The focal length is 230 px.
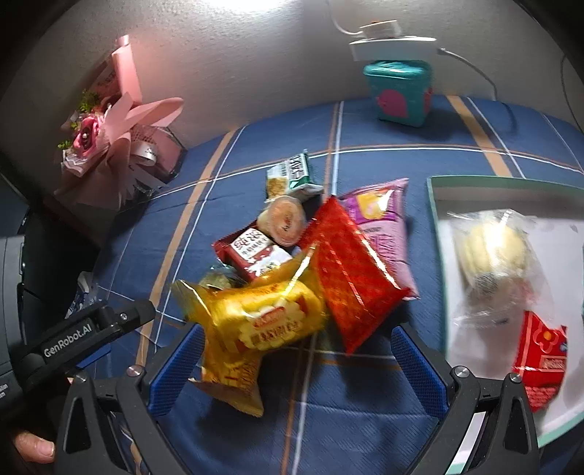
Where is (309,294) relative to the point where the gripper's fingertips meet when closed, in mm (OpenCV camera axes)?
(8, -13, 12)

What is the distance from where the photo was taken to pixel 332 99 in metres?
0.322

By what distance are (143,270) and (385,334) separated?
1.175ft

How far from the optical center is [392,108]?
0.751 ft

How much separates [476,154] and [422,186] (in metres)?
0.102

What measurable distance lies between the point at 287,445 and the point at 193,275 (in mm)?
214

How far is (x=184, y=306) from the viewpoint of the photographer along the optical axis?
0.418ft

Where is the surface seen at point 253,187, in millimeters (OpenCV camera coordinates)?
(-56, -93, 286)

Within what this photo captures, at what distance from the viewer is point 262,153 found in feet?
1.042

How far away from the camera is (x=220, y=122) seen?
15.48 inches

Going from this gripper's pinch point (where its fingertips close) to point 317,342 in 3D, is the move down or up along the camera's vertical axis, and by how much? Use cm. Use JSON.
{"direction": "down", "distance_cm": 3.1}

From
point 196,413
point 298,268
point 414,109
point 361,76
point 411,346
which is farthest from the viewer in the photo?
point 361,76

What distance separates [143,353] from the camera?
23.4cm

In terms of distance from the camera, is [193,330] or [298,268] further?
[298,268]

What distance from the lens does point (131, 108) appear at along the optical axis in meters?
0.243

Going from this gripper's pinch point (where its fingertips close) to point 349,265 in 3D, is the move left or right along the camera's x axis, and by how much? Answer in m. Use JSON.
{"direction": "right", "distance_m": 0.036}

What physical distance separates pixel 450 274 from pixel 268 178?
0.207 m

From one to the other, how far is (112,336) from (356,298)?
0.515 feet

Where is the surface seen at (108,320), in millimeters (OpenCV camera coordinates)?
(-112, 38, 96)

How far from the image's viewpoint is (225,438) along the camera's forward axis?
152 millimetres

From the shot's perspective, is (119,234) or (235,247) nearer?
(235,247)

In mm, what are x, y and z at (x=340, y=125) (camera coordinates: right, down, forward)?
(65, -190, 283)

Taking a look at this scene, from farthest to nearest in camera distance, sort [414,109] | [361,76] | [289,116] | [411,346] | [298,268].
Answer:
[289,116] → [361,76] → [414,109] → [298,268] → [411,346]

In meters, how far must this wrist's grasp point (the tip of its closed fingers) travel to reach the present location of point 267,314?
0.018

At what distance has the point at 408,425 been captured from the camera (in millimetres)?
113

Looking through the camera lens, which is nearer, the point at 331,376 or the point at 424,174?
the point at 331,376

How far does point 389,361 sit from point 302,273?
93mm
